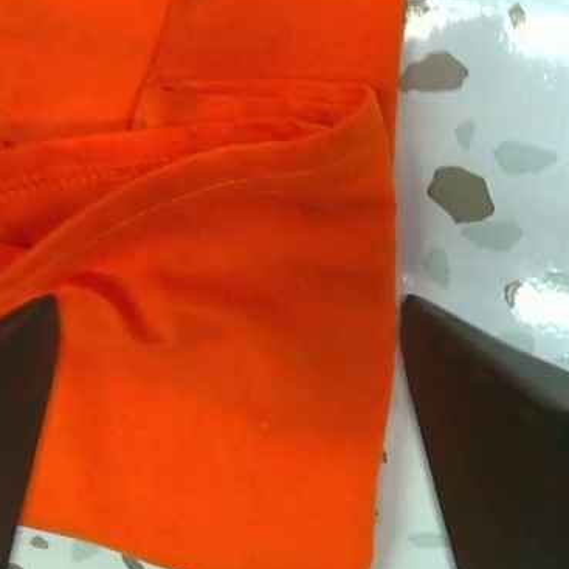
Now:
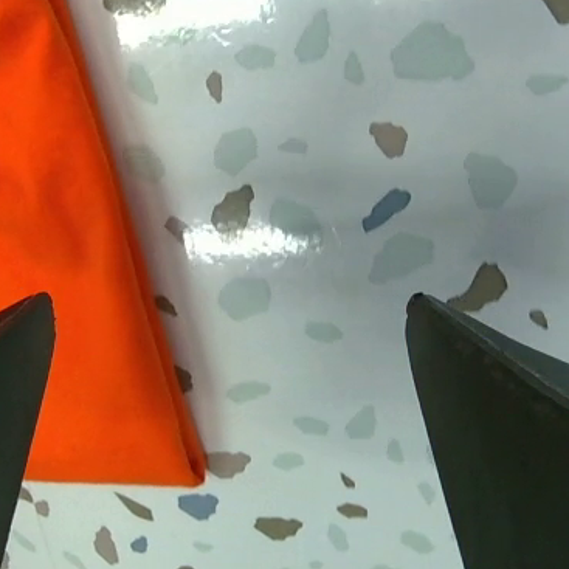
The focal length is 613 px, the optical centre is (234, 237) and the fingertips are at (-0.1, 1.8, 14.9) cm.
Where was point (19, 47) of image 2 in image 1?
[350, 218]
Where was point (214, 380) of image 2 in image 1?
[400, 522]
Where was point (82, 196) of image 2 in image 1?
[360, 363]
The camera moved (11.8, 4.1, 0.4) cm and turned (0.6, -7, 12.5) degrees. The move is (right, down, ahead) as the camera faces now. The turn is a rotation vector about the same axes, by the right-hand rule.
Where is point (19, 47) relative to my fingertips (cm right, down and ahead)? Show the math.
Match in image 1: (350, 218)
Lens distortion: small
Without the rotation = (350, 218) rotated by (-0.6, 7, -12.5) degrees = (423, 190)
Shift in x = 423 - 19 = 404 px
Pixels from centre = 423 - 234 = 189 px
Depth = (focal length × move right - pixels from centre × move ahead) / shift = (613 × 11.8 - 189 × 0.4) / 404 = (7233.4 - 75.6) / 404 = 7157.8 / 404 = 17.7 cm
Right of the camera = (x - centre x) × depth / focal length = (19 - 234) × 17.7 / 613 = -6.2 cm
Down from the camera = (y - centre y) × depth / focal length = (47 - 237) × 17.7 / 613 = -5.5 cm
Offset = (right, down, depth) - fingertips = (-6.2, -5.5, 17.7) - (-0.1, 1.8, 14.9) = (-6.1, -7.3, 2.8) cm
Between the fingers? no
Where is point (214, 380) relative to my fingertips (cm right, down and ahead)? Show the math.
Match in image 1: (400, 522)
Lens distortion: small
Without the rotation = (400, 522) rotated by (-0.6, 7, -12.5) degrees = (547, 490)
Shift in x = 547 - 214 = 333 px
Pixels from centre = 547 - 234 = 313 px
Depth = (focal length × move right - pixels from centre × move ahead) / shift = (613 × 11.8 - 313 × 0.4) / 333 = (7233.4 - 125.2) / 333 = 7108.2 / 333 = 21.3 cm
Right of the camera = (x - centre x) × depth / focal length = (214 - 234) × 21.3 / 613 = -0.7 cm
Down from the camera = (y - centre y) × depth / focal length = (380 - 237) × 21.3 / 613 = 5.0 cm
Offset = (right, down, depth) - fingertips = (-0.7, 5.0, 21.3) - (-0.1, 1.8, 14.9) = (-0.6, 3.2, 6.4) cm
Between the fingers? no
